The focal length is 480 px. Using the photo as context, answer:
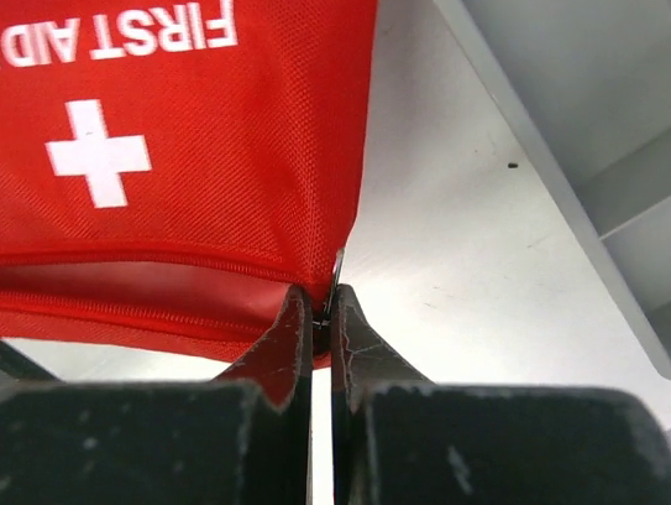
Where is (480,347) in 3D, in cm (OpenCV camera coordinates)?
(7.5, 4.9, 25.2)

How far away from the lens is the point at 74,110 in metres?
0.155

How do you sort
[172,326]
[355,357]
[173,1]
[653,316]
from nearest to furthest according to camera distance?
[355,357] → [173,1] → [172,326] → [653,316]

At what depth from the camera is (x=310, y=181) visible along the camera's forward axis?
0.456 ft

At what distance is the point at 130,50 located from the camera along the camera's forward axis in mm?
147

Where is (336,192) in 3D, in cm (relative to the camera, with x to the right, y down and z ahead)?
(0.0, -1.7, 13.9)

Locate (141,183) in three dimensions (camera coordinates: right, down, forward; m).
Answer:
(-0.065, -0.023, 0.161)

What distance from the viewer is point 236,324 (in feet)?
0.542

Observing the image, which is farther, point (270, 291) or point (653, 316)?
point (653, 316)

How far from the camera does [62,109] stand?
0.511 feet

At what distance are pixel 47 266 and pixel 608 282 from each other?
238 millimetres

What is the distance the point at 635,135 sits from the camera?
0.191 meters

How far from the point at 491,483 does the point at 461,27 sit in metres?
0.178

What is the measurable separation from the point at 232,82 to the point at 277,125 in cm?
2.0

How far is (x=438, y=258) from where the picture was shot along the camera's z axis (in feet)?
0.740

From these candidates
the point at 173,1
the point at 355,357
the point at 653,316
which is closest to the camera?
the point at 355,357

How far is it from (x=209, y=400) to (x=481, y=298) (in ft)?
0.714

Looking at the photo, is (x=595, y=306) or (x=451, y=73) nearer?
(x=451, y=73)

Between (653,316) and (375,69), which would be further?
(653,316)

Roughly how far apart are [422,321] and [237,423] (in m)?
0.218

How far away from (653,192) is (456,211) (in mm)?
73

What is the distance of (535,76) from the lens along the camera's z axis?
0.181 metres

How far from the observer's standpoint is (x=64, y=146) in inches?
6.30
